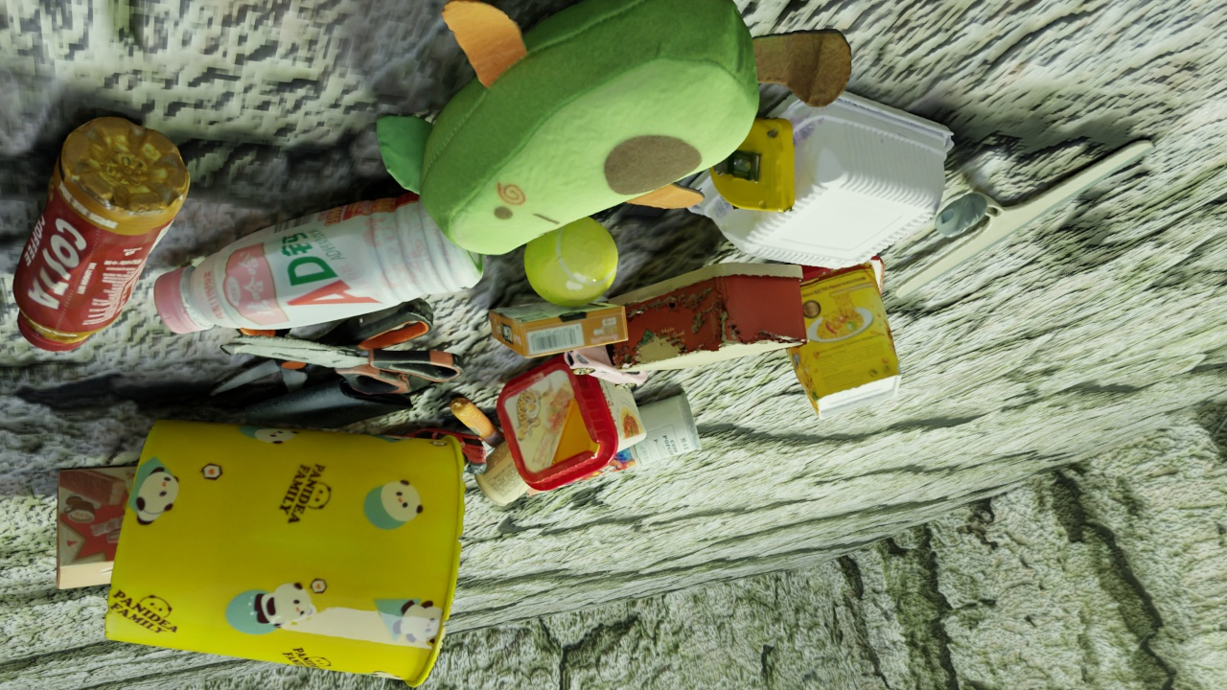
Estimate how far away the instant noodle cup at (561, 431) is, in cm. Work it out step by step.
Endpoints: (509, 451), (630, 392)
Actual span ≈ 13.6 cm
Span in the image = sqrt((630 - 509)^2 + (451 - 392)^2) = 135 px
Focal length ≈ 880 px
Depth = focal length * actual span / span in the image = 880 * 13.6 / 135 = 88.7 cm
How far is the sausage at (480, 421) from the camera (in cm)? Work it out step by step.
Endpoints: (452, 398), (501, 443)
Actual span ≈ 7.1 cm
Span in the image = sqrt((501 - 452)^2 + (443 - 398)^2) = 67 px
Depth = focal length * actual span / span in the image = 880 * 7.1 / 67 = 93.3 cm
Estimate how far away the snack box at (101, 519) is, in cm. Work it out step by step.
Endpoints: (94, 467), (94, 585)
Actual span ≈ 11.4 cm
Span in the image = 585 - 467 = 118 px
Depth = focal length * actual span / span in the image = 880 * 11.4 / 118 = 85.0 cm
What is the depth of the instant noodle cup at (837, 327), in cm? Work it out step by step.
Endpoints: (841, 269), (841, 412)
Actual span ≈ 13.1 cm
Span in the image = 412 - 269 = 143 px
Depth = focal length * actual span / span in the image = 880 * 13.1 / 143 = 80.6 cm
